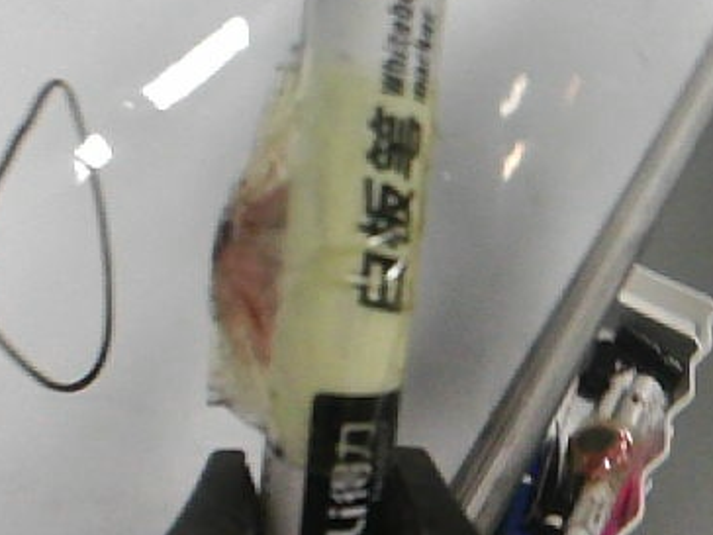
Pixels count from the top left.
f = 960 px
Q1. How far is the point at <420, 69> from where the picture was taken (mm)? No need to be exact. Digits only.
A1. 88

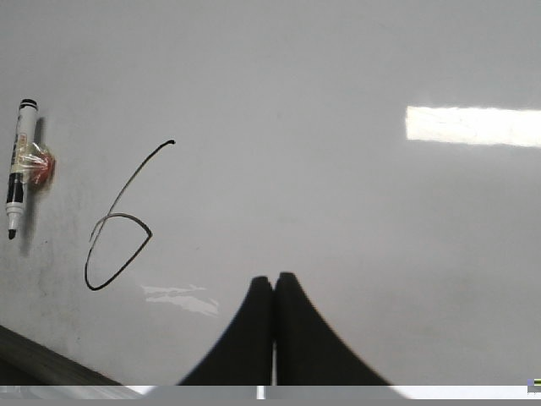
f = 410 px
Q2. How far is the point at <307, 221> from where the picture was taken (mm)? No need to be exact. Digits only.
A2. 258

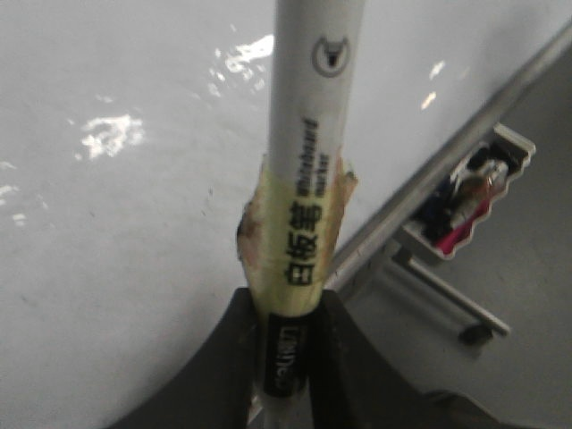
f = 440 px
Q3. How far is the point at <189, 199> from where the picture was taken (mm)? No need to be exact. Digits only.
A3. 178

